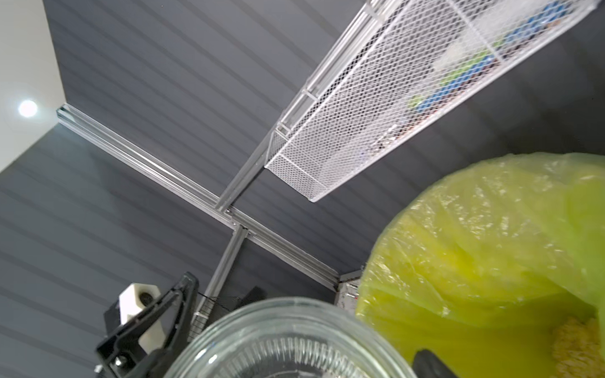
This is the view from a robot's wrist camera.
<question>From where the camera sits, does the point at (570, 368) lie nearer than the point at (408, 185)? Return a boolean.</question>
<answer>true</answer>
<question>Kindly provide the distance between the point at (595, 252) and the point at (209, 336). I need it in cm. No need to be exact. Just the number.</question>
<answer>29</answer>
<question>Please tell me the depth of the point at (521, 230) as seen from the camera. I need it in cm. No need to be exact. Just the number.</question>
<answer>29</answer>
<question>Tell me the distance from the viewpoint to the point at (595, 252). I need it in cm. No need to be exact. Just the number.</question>
<answer>22</answer>
<question>What's the spatial distance between the point at (408, 185) and the point at (595, 0), in cm? No need to be exact. Just the number.</question>
<answer>38</answer>
<question>Which object, the point at (595, 0) or the point at (66, 267), has more distance to the camera?</question>
<answer>point at (66, 267)</answer>
<question>how far away is the point at (209, 336) from the camera in this shot
I need it in cm. No need to be exact. Just the number.</question>
<answer>7</answer>
